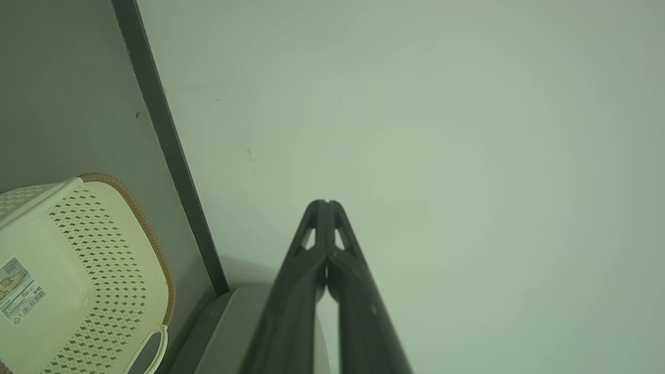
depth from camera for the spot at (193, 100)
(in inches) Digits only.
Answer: 24.4
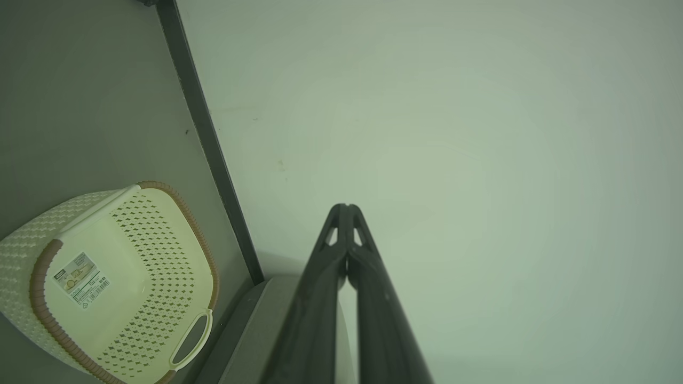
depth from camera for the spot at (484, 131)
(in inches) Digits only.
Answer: 19.3
